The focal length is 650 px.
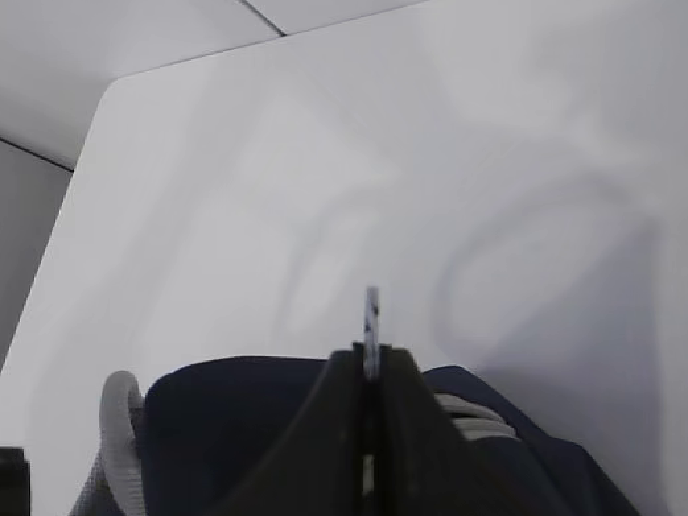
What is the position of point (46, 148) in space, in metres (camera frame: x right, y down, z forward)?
(-0.457, -0.169, 1.030)

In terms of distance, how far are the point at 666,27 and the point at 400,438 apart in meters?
0.34

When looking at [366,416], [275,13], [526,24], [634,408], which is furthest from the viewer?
[275,13]

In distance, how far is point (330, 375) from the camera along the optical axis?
104 mm

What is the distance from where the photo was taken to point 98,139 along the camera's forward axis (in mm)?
725

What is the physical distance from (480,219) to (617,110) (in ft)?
0.31

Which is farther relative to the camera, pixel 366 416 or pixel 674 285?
pixel 674 285

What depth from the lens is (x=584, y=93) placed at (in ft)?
1.19

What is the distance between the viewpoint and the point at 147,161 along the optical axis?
645mm

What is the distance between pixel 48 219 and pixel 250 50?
648 mm

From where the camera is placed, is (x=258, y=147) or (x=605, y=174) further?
(x=258, y=147)

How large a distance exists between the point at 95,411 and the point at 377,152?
32.6 cm

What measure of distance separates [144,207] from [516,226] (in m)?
0.39

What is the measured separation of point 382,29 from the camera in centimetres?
48.9

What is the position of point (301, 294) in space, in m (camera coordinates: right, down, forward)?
(-0.029, 0.026, 0.452)

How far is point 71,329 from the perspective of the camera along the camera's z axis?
629 millimetres

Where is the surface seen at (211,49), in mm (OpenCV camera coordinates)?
(-125, -199, 626)

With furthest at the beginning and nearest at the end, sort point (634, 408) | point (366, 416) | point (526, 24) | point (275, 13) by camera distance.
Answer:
point (275, 13) → point (526, 24) → point (634, 408) → point (366, 416)

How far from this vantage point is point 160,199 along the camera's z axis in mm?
607

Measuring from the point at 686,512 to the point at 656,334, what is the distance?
0.08 meters

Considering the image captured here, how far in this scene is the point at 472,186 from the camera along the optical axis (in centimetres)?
39.0

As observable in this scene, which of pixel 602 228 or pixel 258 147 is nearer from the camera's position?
pixel 602 228

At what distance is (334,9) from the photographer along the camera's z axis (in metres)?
0.51
